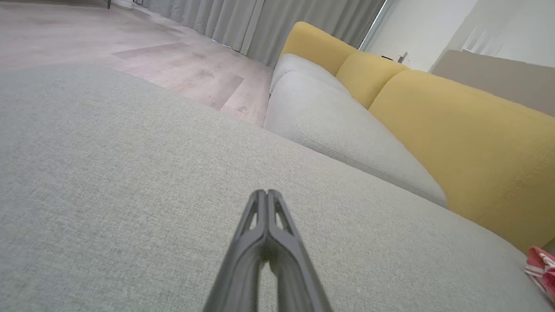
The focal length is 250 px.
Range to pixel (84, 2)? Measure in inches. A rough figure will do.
84
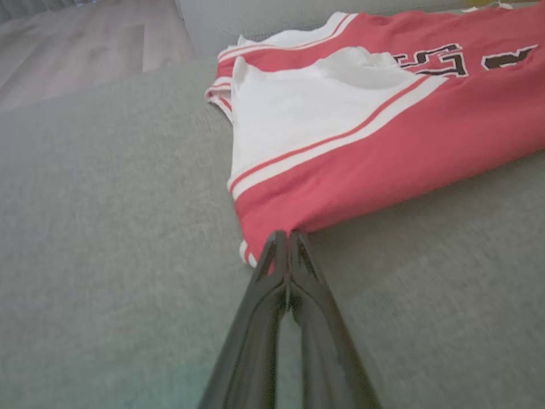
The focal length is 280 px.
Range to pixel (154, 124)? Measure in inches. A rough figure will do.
8
